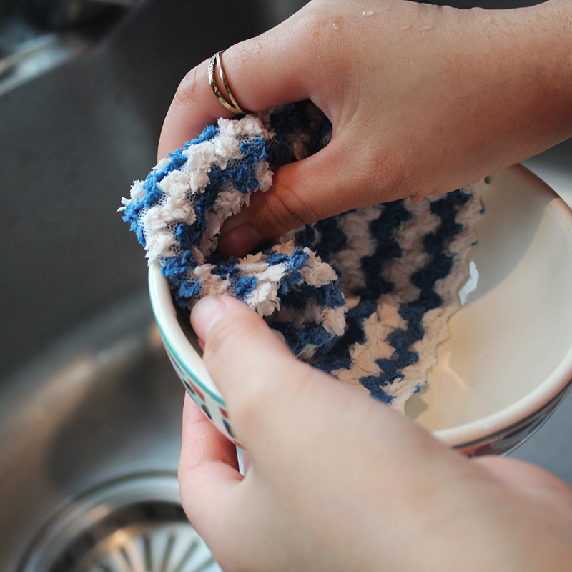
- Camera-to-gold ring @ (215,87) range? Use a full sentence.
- The depth of the gold ring @ (215,87) is 23.9 cm.
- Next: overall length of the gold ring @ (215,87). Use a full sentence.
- Physically, the gold ring @ (215,87) is about 1.9 cm in length.
